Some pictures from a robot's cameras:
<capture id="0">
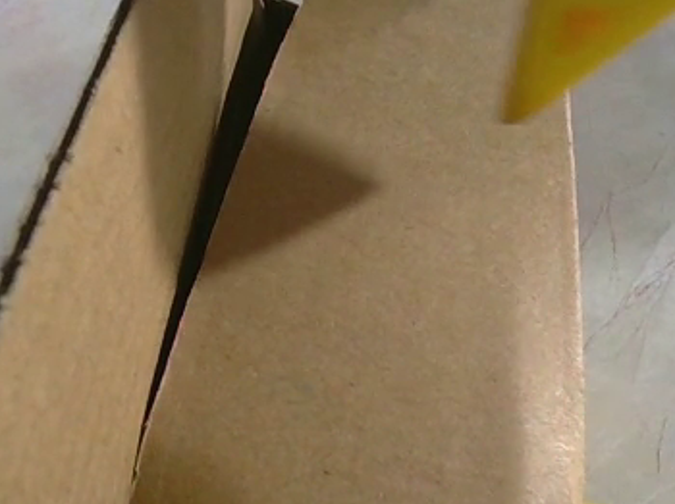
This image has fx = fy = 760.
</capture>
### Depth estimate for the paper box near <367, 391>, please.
8.3 centimetres

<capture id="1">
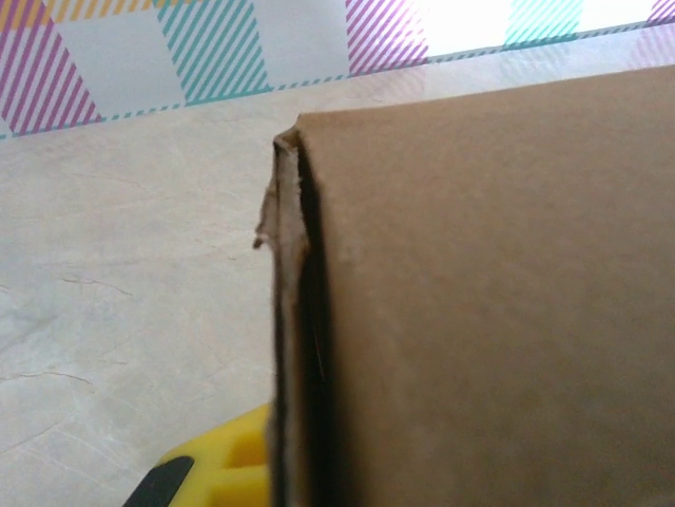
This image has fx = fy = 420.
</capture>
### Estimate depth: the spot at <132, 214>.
29.1 centimetres

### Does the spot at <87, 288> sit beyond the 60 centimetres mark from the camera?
nope

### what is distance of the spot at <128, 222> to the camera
28.4 centimetres

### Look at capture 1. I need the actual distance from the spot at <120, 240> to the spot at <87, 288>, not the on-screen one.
4.0 centimetres

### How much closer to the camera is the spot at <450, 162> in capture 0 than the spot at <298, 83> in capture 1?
33.0 centimetres

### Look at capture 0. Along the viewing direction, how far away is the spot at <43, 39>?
51.7 centimetres

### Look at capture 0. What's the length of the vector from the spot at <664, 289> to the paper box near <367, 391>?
21.8 centimetres

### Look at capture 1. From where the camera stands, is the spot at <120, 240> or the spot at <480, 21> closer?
the spot at <120, 240>

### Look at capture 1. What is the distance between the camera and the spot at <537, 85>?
37.1 centimetres

